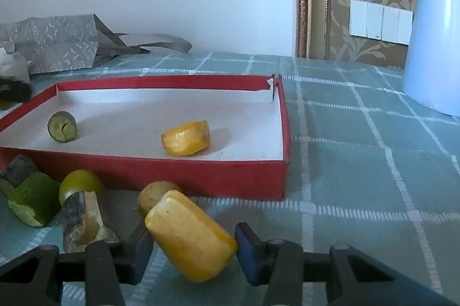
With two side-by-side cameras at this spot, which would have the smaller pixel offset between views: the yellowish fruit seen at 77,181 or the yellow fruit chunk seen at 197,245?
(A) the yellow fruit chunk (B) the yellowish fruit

(B)

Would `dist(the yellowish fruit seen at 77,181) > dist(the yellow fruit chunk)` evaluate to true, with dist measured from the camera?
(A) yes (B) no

(A)

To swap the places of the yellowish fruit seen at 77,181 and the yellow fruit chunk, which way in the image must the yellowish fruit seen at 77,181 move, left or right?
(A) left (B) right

(B)

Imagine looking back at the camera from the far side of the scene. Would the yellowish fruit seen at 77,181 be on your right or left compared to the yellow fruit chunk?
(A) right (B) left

(A)

